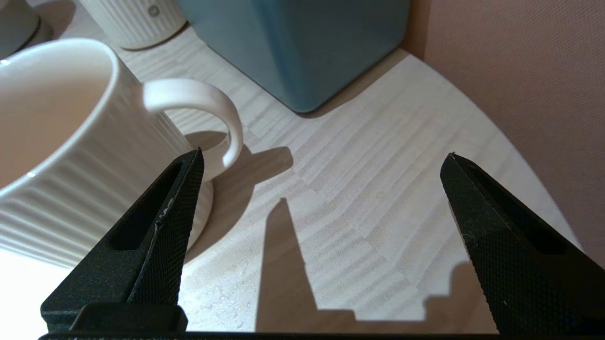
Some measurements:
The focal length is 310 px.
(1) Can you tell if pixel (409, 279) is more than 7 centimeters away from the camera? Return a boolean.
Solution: true
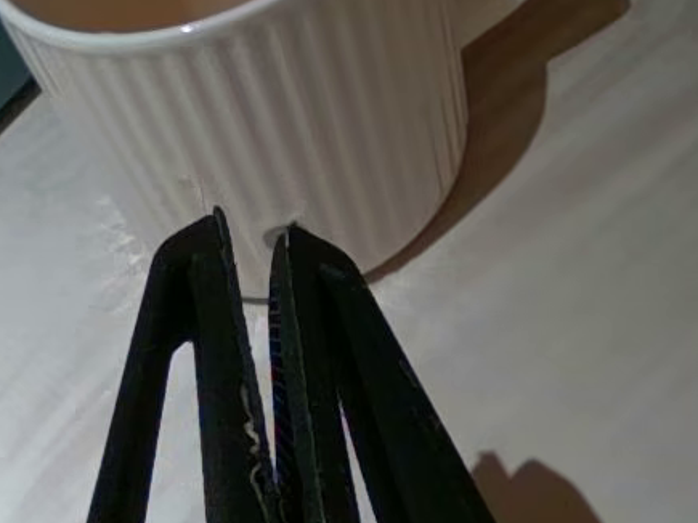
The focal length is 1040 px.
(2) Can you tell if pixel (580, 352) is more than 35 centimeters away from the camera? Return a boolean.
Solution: false
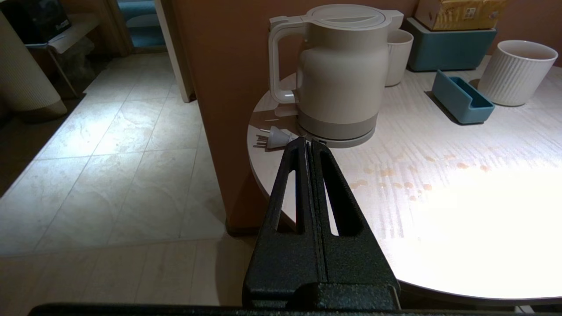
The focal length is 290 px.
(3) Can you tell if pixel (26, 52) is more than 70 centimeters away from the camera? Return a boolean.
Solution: true
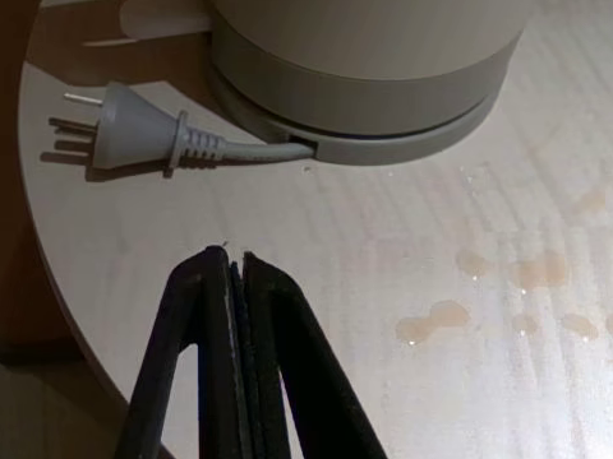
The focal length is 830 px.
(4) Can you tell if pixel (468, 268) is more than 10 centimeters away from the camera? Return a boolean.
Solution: true
